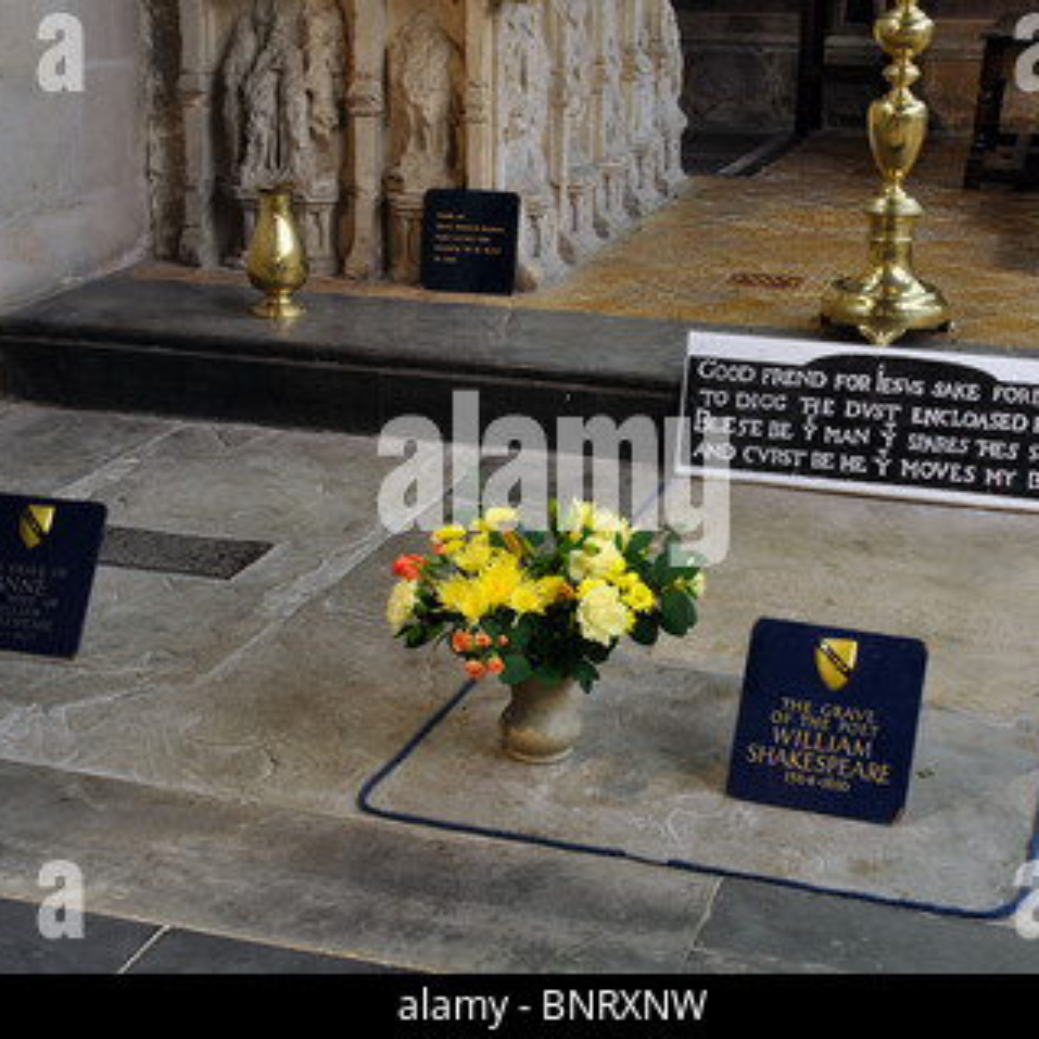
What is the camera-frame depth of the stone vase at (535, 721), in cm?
396.7
